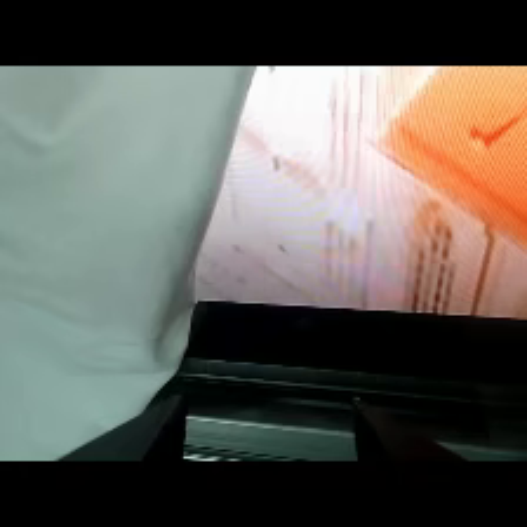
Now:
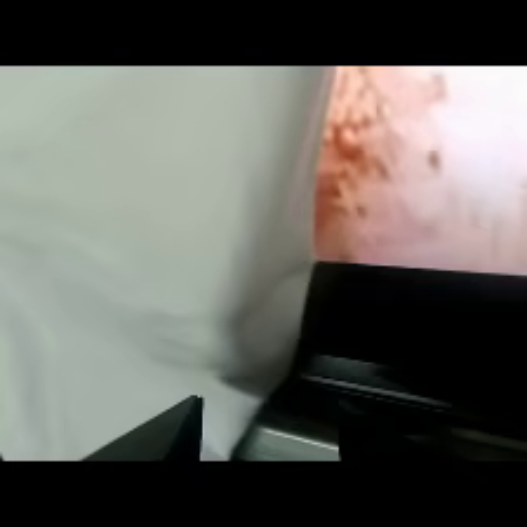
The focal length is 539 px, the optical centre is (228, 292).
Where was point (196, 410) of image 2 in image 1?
on the gripper
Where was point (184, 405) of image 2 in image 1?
on the gripper
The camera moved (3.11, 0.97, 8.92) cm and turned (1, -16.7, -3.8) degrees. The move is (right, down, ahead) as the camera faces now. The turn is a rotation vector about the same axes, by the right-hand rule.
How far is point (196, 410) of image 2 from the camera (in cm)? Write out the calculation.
In image 1: it moves with the camera, so can't triangulate
Depth by eye ≈ 15.2 cm
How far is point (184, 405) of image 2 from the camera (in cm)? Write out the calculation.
In image 1: it moves with the camera, so can't triangulate
Depth by eye ≈ 15.2 cm
